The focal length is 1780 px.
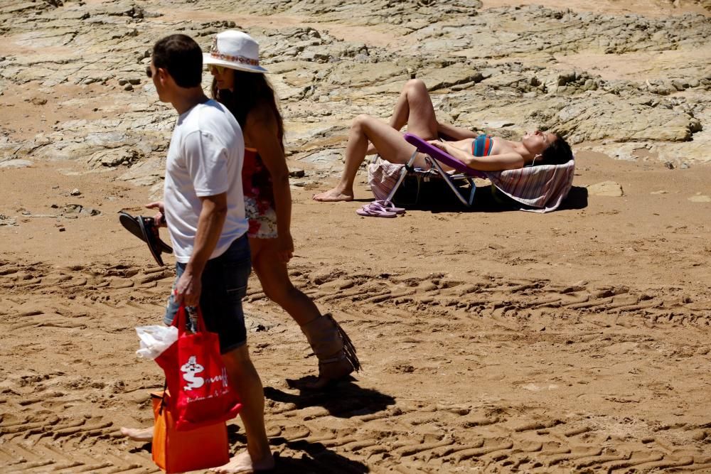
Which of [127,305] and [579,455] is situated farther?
[127,305]

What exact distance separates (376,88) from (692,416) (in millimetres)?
17724

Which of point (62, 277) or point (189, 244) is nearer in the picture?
point (189, 244)

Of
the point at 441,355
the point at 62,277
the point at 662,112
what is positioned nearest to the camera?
the point at 441,355

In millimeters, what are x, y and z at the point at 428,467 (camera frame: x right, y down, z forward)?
(310, 980, 7559)

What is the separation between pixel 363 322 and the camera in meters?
11.2

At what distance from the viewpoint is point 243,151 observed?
6531 millimetres

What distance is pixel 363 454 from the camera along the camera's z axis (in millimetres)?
7730

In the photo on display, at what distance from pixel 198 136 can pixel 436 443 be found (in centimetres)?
239

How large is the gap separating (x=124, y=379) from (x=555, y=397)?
87.7 inches

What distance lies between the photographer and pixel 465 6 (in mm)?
38844

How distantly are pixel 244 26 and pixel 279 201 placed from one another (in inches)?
1128

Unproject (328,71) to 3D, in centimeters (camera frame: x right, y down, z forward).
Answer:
(-41, -257, 2758)

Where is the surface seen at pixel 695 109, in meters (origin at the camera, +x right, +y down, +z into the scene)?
(4.50, -1.70, 23.56)

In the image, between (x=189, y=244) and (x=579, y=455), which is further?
(x=579, y=455)

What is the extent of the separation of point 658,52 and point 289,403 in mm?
24003

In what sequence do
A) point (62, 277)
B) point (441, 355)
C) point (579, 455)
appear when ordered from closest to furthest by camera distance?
point (579, 455), point (441, 355), point (62, 277)

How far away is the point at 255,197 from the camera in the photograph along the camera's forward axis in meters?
8.10

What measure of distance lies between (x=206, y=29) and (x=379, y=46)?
3309 mm

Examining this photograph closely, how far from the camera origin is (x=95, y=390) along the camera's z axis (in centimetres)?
893

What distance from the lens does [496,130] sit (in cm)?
2209

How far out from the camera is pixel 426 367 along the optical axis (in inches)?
387

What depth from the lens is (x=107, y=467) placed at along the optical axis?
7.44m
